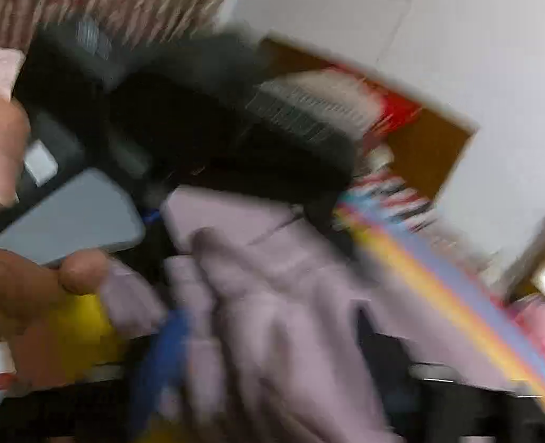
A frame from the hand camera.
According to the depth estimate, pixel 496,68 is 1.20 m from the camera.
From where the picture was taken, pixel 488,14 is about 1.15 m away.
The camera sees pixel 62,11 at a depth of 1.26 m.
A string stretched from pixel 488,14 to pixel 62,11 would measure 2.28 m.
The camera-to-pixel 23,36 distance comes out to 1.16 m.
